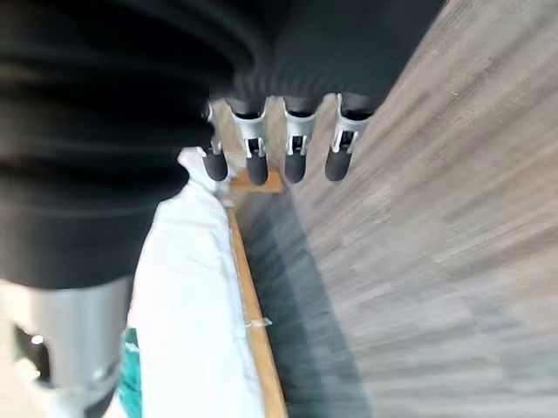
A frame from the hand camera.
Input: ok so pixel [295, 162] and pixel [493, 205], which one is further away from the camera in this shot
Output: pixel [493, 205]
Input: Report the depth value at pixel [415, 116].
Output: about 0.684 meters
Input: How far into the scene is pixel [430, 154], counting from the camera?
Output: about 0.657 meters
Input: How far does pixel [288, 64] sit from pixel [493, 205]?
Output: about 0.660 meters
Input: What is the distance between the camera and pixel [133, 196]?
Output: about 0.060 meters
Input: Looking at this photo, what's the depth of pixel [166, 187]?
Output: about 0.068 meters
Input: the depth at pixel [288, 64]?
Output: about 0.073 meters
